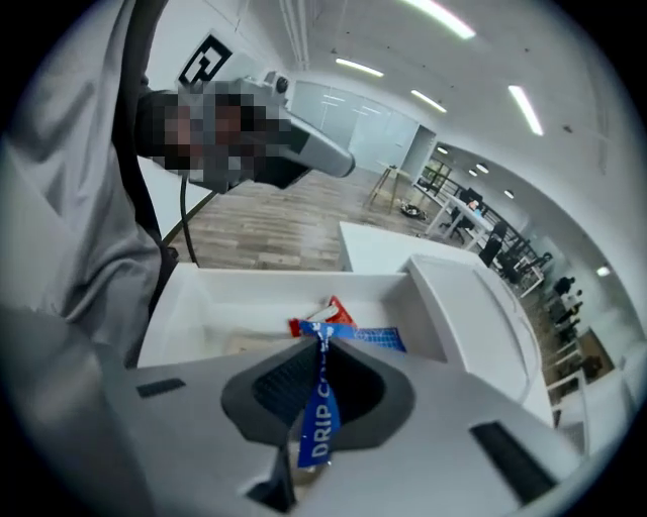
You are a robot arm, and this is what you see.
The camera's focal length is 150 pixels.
does the spot at (x=458, y=241) exceed 4.3 m in distance from the camera
(Y/N)
N

Find the distance between the spot at (x=379, y=136) and the camera. Give it in m. Roughly is fine. Just the number.
4.0

Between the spot at (x=208, y=234) and the spot at (x=334, y=246), what's the distance in m? Roughly is fine. Just the number.
1.2

Is the spot at (x=208, y=234) nearer than 0.8 m to the camera or not? (Y/N)
N

Can you tell how far the spot at (x=313, y=173) is from the camera in m? Roughly is fine. Just the number.
3.0

How far into the scene is the spot at (x=334, y=246), counting from the camera in m? Roughly is fine. Just the number.
1.5

